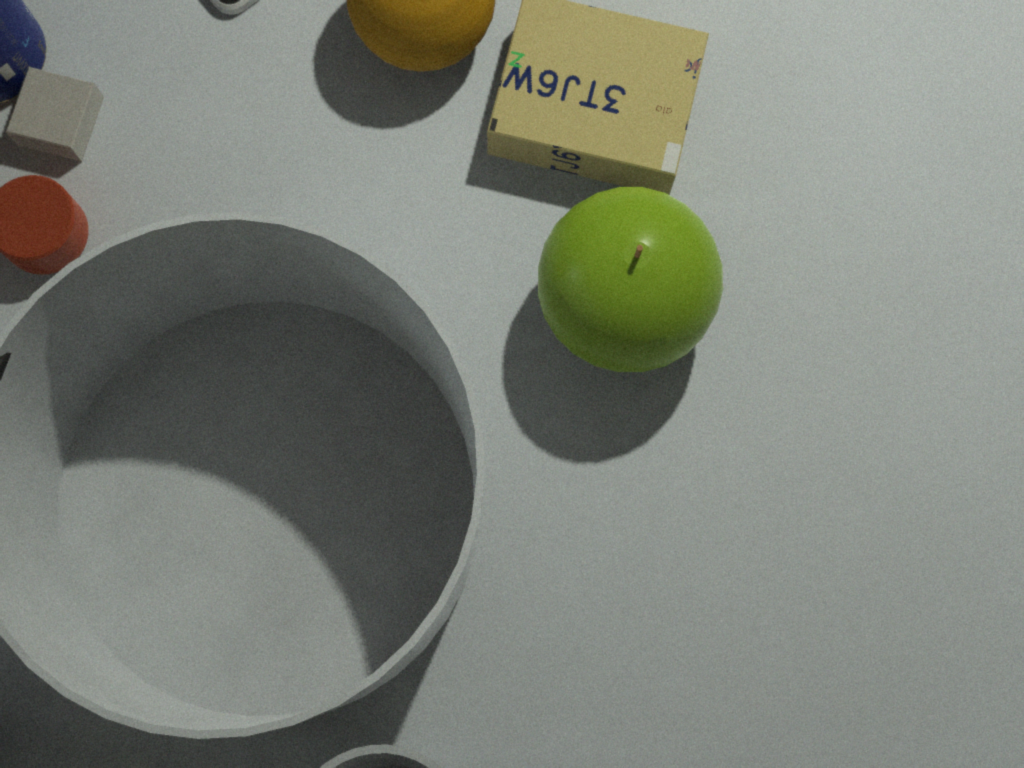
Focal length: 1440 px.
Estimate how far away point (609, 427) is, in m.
0.662
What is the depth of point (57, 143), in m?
0.670
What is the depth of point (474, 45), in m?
0.669
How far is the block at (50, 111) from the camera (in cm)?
64.8
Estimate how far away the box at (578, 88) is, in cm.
66.3
